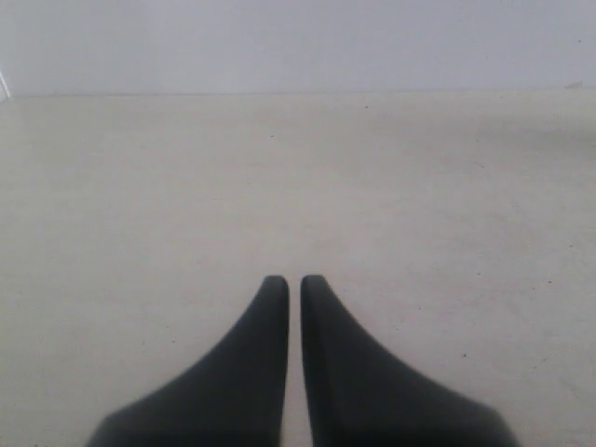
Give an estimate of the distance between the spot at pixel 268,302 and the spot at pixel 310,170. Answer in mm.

Around 393 mm.

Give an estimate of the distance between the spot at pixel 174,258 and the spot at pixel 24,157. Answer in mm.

Around 253 mm.

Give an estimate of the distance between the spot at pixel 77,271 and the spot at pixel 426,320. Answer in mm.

Around 272 mm.

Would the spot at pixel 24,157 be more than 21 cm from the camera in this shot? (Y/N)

Y

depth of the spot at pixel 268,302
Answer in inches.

About 4.0 in.

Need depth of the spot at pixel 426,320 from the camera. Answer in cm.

About 33.1 cm from the camera.

